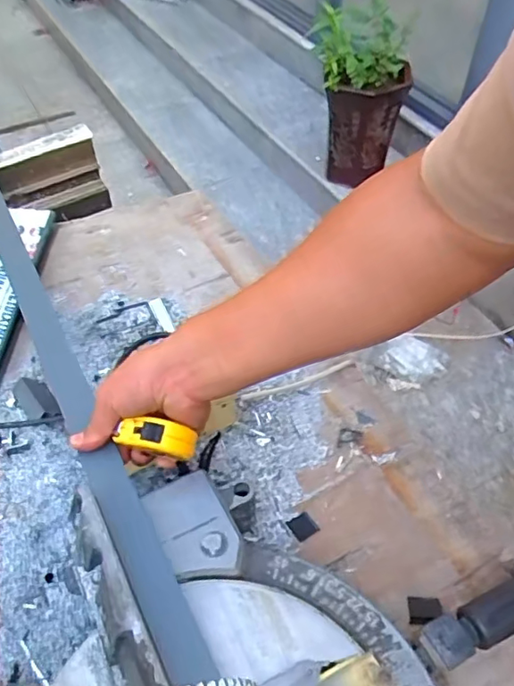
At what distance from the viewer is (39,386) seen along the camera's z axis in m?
0.695

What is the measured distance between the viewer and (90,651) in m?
0.438

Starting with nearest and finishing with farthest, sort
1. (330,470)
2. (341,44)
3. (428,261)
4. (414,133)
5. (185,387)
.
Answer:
(428,261)
(185,387)
(330,470)
(341,44)
(414,133)

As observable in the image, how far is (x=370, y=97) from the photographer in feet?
5.343

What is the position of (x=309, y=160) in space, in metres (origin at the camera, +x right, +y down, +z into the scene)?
(0.169, -0.598, 1.959)

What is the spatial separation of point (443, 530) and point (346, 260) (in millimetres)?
339

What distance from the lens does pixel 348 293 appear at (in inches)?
16.27

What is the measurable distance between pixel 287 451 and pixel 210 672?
0.896ft

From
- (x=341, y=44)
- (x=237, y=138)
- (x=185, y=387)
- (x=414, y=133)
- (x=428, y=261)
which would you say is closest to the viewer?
(x=428, y=261)

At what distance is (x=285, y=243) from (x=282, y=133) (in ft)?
1.453

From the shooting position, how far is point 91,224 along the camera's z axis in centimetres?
95.2

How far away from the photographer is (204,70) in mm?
2632

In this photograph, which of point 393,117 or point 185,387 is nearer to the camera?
point 185,387

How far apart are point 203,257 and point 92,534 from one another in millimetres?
524

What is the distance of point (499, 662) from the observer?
1.650ft

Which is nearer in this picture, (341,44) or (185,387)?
(185,387)

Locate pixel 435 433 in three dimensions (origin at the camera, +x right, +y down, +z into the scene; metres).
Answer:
(0.467, 0.238, 1.502)

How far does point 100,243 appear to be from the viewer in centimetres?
90.8

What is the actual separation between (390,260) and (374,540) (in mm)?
320

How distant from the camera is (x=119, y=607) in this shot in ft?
1.318

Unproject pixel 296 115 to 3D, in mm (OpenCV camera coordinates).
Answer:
(137, -799, 2115)

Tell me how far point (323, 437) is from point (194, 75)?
237.5 cm

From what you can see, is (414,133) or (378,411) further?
(414,133)
